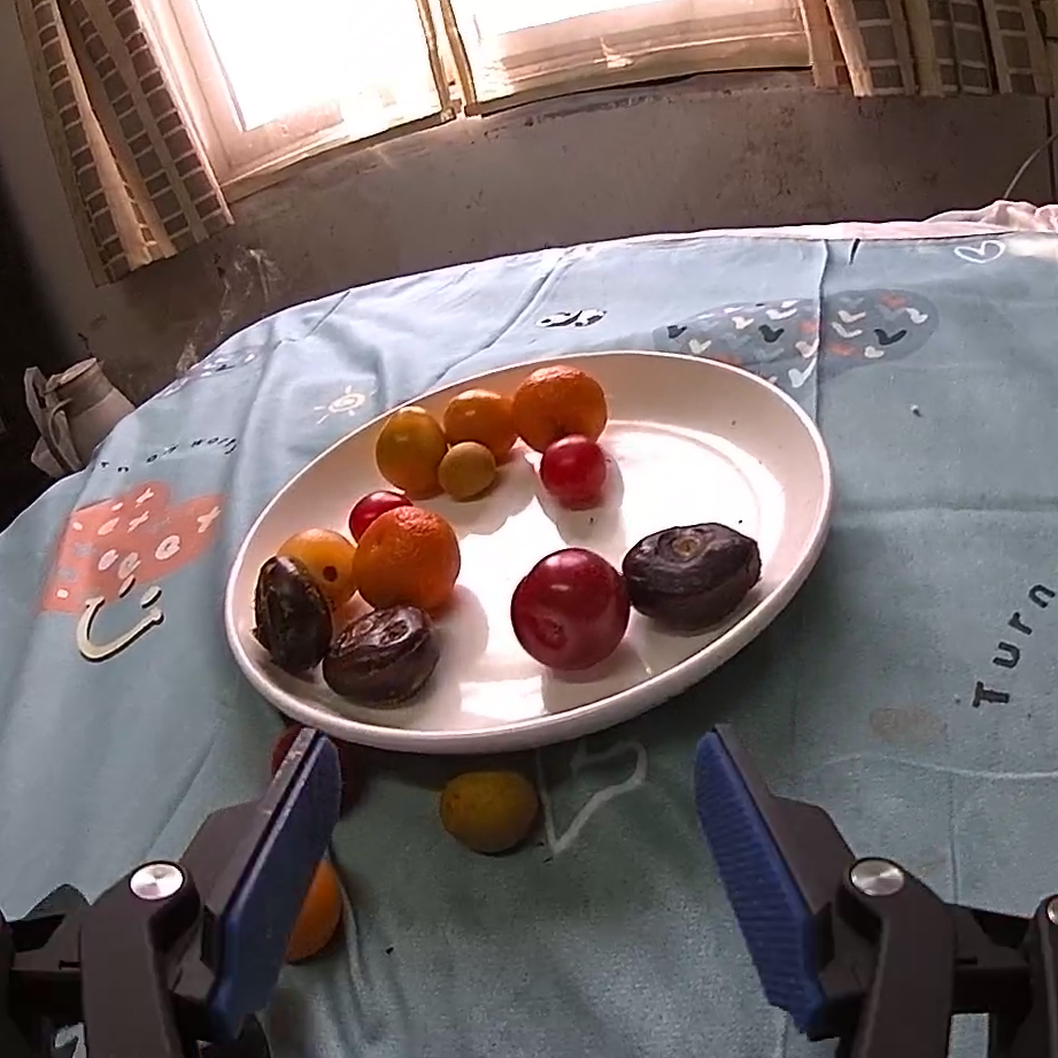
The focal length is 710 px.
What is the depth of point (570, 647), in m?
0.220
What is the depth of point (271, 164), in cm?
104.7
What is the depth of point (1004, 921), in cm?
6.8
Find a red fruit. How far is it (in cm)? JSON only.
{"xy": [572, 607], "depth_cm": 21.7}
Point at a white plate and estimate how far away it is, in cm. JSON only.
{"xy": [705, 441], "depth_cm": 32.3}
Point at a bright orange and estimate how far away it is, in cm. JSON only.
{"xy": [560, 400], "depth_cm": 32.1}
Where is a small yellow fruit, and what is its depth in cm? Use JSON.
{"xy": [488, 809], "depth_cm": 19.2}
